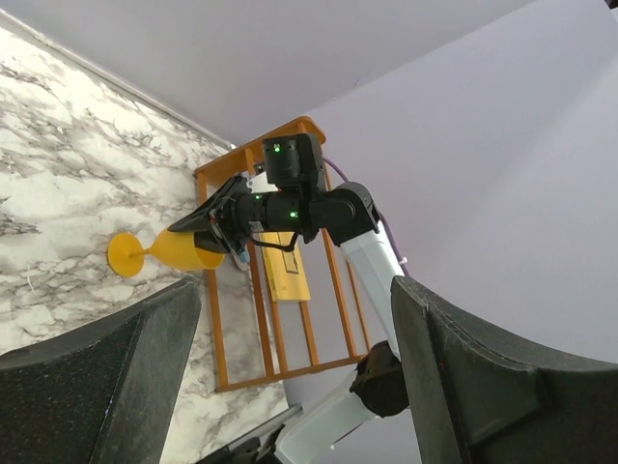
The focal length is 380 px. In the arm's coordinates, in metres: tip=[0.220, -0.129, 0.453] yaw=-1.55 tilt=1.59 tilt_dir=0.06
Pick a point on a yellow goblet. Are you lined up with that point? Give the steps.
Yellow goblet: pixel (175, 248)
Going straight down, the gripper lands: left of the image
Offset right in the image ≈ 0.164 m
Offset up in the image ≈ 0.269 m
Image right, in the arm's axes = (cos(yaw), sin(yaw)) = (cos(-1.55), sin(-1.55)) = (0.021, -1.000)
Image up, in the arm's axes = (-sin(yaw), cos(yaw)) = (1.000, 0.021)
Move = offset right × image right + offset up × image up = 0.164 × (0.021, -1.000) + 0.269 × (1.000, 0.021) = (0.272, -0.158) m
Target = tip + move = (0.220, -0.129) + (0.272, -0.158) = (0.492, -0.287) m
Length of the move = √(0.272² + (-0.158)²) = 0.315 m
Lined up (within 0.02 m)? 0.315 ≥ 0.02, so no
